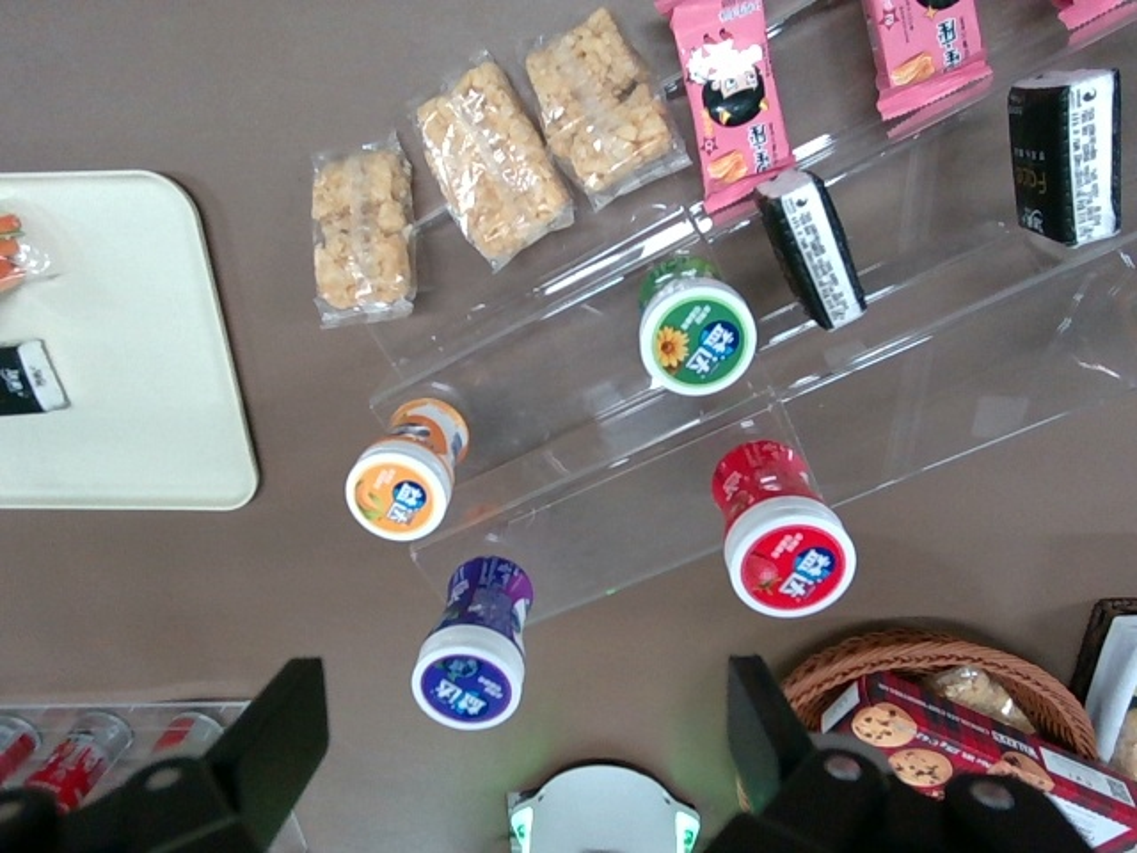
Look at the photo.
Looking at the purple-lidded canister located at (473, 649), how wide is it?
Side to side, the width of the purple-lidded canister located at (473, 649) is about 5 cm.
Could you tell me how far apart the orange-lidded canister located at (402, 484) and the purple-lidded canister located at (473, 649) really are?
The orange-lidded canister located at (402, 484) and the purple-lidded canister located at (473, 649) are 9 cm apart.
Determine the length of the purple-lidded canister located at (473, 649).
Judging from the image, the purple-lidded canister located at (473, 649) is about 9 cm long.
